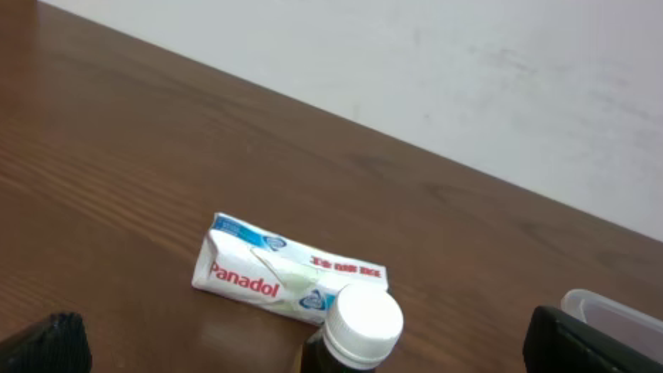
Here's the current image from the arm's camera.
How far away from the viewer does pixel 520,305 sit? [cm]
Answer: I'd estimate 42.1 cm.
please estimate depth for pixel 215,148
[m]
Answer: Looks like 0.468 m.
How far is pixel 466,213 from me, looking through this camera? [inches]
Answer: Somewhere near 20.7 in.
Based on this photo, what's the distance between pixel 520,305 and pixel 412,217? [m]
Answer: Approximately 0.126 m.
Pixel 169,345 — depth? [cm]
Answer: Around 27.3 cm.
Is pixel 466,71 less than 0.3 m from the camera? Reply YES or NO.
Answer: NO
